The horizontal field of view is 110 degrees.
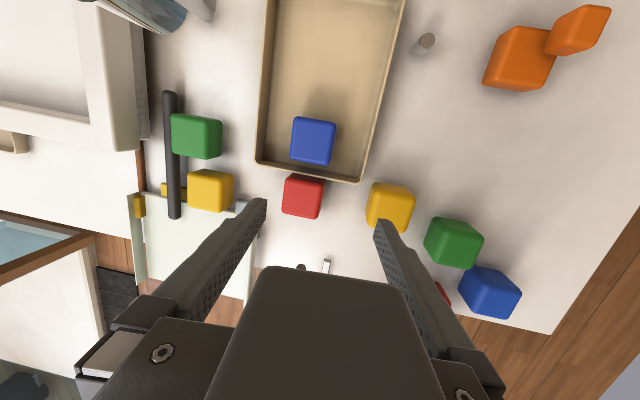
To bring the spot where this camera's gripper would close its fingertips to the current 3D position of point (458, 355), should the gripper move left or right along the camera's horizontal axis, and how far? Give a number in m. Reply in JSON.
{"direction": "right", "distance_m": 0.042}

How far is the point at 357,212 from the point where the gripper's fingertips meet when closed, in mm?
164

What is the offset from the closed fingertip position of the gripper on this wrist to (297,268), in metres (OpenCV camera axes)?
(-0.006, 0.002, -0.116)

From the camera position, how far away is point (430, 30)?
248mm

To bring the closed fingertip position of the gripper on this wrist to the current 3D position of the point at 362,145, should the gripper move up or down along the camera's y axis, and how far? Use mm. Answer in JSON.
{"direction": "up", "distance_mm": 84}

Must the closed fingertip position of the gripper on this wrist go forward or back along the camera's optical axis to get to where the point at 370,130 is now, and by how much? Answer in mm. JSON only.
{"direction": "forward", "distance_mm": 107}

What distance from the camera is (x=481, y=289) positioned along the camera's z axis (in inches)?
11.28

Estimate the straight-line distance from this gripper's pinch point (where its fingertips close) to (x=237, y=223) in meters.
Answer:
0.064

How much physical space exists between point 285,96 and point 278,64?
0.036 m

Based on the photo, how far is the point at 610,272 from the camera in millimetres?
1187

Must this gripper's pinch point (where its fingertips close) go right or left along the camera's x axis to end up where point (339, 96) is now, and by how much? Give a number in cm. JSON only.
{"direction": "right", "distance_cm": 2.3}

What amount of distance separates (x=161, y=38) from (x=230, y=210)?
23.4 cm

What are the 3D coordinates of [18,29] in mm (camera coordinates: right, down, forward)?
(-355, -201, 267)

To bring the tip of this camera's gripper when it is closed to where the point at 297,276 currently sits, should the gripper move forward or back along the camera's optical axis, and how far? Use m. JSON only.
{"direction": "back", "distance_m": 0.122}

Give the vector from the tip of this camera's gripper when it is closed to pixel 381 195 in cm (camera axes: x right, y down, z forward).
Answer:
(7.0, -1.9, 9.3)

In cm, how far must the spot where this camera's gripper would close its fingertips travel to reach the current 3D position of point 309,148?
11.8

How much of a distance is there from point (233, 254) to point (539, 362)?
7.099 feet

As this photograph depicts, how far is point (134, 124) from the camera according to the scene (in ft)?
0.921

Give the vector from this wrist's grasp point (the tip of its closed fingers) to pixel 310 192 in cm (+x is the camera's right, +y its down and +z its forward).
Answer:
(-1.3, -2.3, 11.2)

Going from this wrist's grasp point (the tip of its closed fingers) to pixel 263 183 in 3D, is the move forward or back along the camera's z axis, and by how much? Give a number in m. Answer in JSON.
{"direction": "forward", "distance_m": 0.159}
